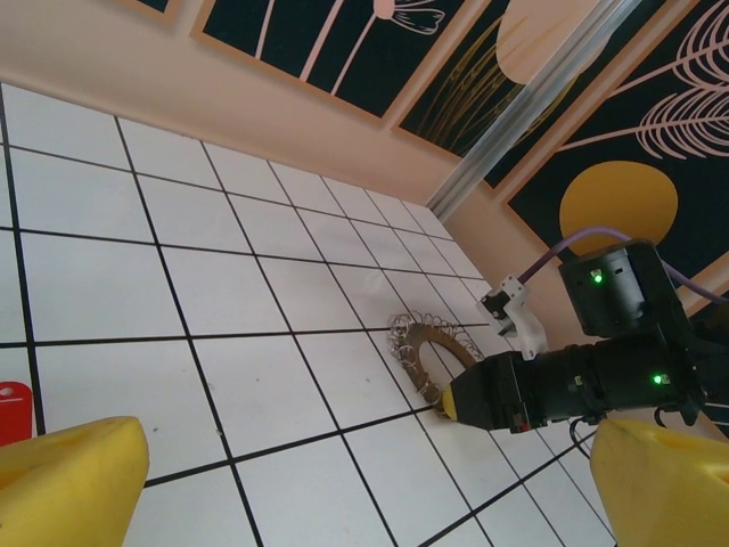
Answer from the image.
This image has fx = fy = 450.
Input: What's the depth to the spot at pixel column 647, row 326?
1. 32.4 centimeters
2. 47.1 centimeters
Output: 1.
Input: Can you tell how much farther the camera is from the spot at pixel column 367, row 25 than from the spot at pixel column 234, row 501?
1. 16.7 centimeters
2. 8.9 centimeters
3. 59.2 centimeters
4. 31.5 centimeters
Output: 4.
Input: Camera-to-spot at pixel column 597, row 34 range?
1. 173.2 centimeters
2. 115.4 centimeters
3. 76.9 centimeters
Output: 3.
